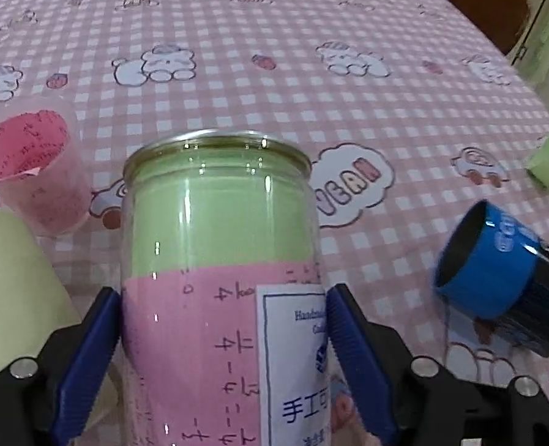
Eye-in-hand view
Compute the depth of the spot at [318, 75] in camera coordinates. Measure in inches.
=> Around 14 in
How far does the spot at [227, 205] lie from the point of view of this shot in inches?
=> Around 4 in
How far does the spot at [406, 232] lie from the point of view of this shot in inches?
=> Around 10 in
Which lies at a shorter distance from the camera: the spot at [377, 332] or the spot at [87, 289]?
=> The spot at [377, 332]
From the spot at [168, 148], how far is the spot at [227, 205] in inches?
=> Around 1 in
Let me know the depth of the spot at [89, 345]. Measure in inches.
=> Around 3 in
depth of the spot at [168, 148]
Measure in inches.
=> Around 4 in
